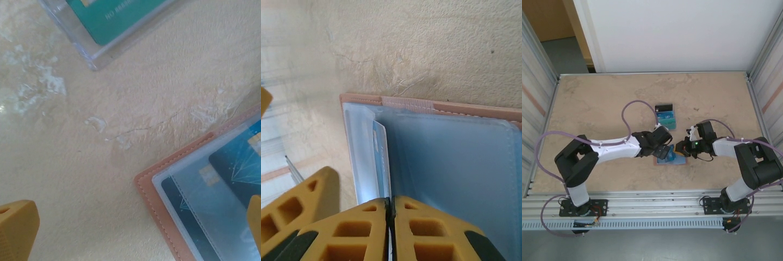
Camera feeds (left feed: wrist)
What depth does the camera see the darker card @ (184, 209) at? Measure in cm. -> 12.1 cm.
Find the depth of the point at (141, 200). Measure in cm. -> 13.5 cm.
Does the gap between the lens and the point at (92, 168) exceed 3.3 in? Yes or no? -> Yes.
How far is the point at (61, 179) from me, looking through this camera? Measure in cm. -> 14.7 cm.
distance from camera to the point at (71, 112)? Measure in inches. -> 5.9 in.
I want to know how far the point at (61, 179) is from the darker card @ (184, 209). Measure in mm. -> 84 mm.
